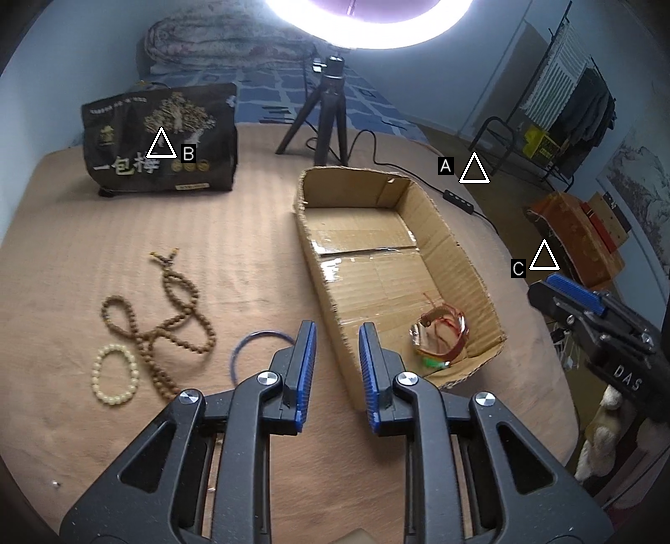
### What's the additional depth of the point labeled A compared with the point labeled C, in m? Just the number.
0.346

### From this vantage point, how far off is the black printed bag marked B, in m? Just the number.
0.242

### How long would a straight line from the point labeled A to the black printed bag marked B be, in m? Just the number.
1.793

